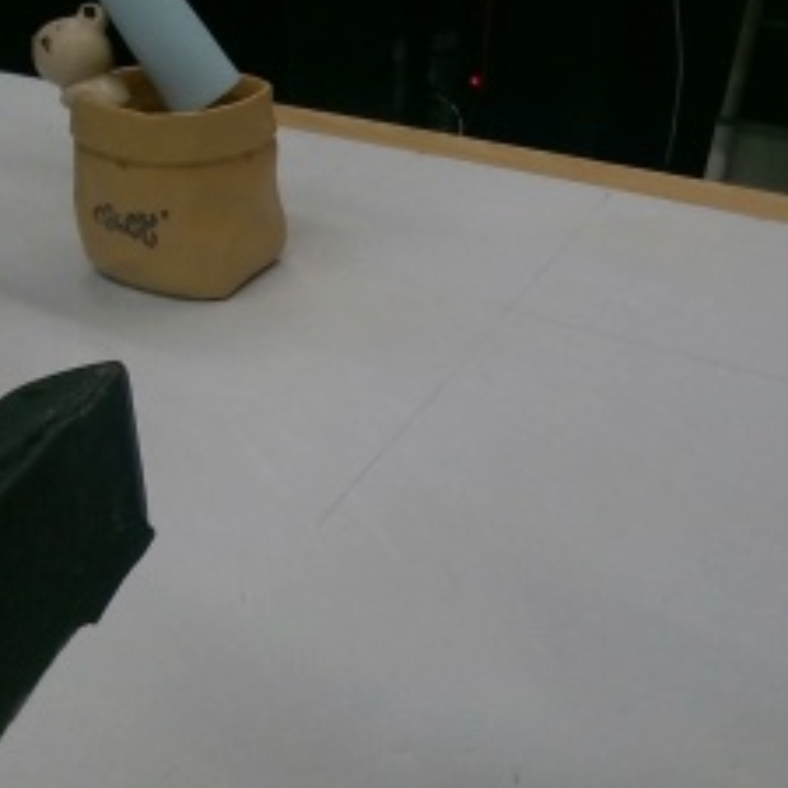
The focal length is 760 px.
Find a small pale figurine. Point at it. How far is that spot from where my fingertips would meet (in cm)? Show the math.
Where the fingertips would meet: at (510, 412), depth ≈ 11.2 cm
Small pale figurine: at (71, 43), depth ≈ 27.0 cm
Forward = object depth − fingertip depth = 27.0 − 11.2 = 15.8 cm
Right of the fingertips ≈ -14.4 cm
Down from the fingertips ≈ -12.2 cm
Total distance = √(forward² + right² + down²) = √(15.8² + (-14.4)² + (-12.2)²) = 24.6 cm
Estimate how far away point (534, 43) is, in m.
1.760
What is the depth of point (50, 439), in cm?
6.9
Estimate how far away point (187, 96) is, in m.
0.291
